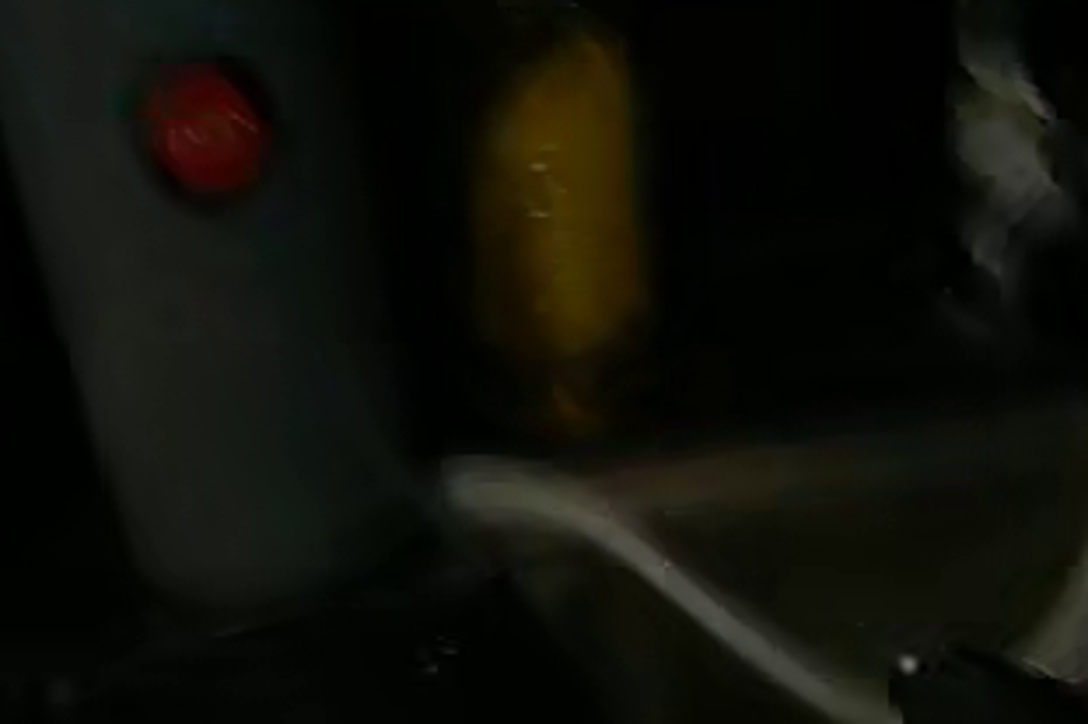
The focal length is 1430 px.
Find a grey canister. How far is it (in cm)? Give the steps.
Location: (208, 232)
Endpoints: (40, 262), (359, 168)
Size in pixels = √((359 − 40)² + (262 − 168)²) = 333 px
Physical size ≈ 10.9 cm
Depth = focal length × physical size / size in pixels = 1430 × 10.9 / 333 = 46.8 cm
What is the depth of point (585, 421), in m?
0.629
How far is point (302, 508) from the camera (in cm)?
48.3
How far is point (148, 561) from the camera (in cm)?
50.8
